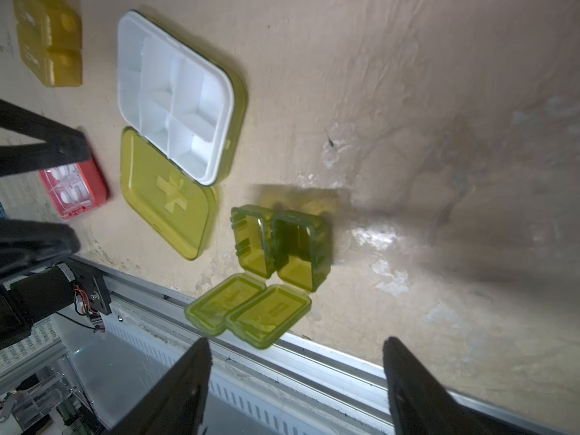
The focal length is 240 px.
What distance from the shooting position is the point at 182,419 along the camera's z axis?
0.077 metres

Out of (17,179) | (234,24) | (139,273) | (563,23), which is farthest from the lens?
(17,179)

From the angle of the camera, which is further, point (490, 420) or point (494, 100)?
point (490, 420)

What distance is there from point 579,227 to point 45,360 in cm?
96.7

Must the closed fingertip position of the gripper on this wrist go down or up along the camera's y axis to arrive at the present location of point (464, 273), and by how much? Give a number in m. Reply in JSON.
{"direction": "up", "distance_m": 0.025}

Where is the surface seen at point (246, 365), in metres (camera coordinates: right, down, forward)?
(-0.042, 0.134, 0.241)

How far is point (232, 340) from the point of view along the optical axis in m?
0.240

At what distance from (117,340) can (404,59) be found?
51.1 centimetres

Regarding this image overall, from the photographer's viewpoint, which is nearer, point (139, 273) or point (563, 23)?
point (563, 23)

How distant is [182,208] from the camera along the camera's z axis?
0.204 metres

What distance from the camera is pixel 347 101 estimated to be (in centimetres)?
11.5

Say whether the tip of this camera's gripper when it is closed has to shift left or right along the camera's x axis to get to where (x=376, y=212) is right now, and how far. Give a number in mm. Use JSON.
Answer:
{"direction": "right", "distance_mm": 41}

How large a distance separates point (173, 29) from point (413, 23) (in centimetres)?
14.0

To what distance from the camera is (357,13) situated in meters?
0.102

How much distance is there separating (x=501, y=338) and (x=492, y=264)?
0.037m

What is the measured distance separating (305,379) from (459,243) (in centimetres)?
16.1

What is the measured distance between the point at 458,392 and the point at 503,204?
0.345 feet

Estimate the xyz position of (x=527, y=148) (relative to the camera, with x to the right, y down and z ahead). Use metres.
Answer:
(0.089, -0.024, 0.088)

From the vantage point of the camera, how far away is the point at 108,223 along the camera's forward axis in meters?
0.290

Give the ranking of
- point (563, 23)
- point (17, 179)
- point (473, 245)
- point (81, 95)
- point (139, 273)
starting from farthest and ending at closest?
1. point (17, 179)
2. point (139, 273)
3. point (81, 95)
4. point (473, 245)
5. point (563, 23)

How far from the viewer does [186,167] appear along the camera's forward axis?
0.538 ft

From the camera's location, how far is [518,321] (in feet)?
0.355

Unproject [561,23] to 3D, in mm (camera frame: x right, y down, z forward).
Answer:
(87, -58, 75)

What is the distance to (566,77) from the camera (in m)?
0.078

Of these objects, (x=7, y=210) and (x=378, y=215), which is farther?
(x=7, y=210)

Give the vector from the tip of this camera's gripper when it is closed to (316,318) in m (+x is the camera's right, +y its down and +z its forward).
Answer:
(0.015, 0.016, 0.076)

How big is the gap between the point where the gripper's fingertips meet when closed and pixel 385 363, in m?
0.034
